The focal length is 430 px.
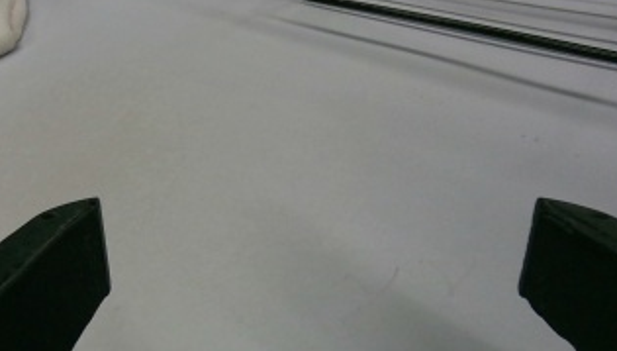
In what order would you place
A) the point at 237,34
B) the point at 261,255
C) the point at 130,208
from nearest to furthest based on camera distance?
the point at 261,255
the point at 130,208
the point at 237,34

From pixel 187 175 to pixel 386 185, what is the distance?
0.093 meters

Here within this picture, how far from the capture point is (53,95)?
0.874 ft

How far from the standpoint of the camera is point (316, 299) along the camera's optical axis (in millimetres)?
151

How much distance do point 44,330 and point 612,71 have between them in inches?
8.93

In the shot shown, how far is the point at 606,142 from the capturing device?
6.76 inches

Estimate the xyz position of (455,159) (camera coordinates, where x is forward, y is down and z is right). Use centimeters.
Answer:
(17.9, -0.6, 5.9)

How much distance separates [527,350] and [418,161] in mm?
79

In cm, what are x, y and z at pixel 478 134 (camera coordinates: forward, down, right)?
(18.5, -1.7, 7.1)

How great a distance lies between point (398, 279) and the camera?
0.151m

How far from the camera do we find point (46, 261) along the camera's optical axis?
6.7 centimetres

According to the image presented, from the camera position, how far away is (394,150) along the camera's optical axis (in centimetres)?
18.8

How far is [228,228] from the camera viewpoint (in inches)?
6.93

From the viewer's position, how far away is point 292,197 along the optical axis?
18.1 centimetres

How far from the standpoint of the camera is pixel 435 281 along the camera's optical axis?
0.148m

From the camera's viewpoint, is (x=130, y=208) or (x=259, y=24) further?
(x=259, y=24)

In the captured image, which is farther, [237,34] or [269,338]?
[237,34]

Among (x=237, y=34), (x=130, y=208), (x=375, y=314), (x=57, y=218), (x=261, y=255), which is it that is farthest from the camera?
(x=237, y=34)

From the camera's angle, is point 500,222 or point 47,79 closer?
point 500,222

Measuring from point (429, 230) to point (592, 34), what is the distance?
0.438ft

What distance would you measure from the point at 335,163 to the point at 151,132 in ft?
0.343

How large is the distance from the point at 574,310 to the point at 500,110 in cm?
12.7

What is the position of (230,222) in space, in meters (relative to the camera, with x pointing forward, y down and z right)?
(0.178, 0.020, -0.033)
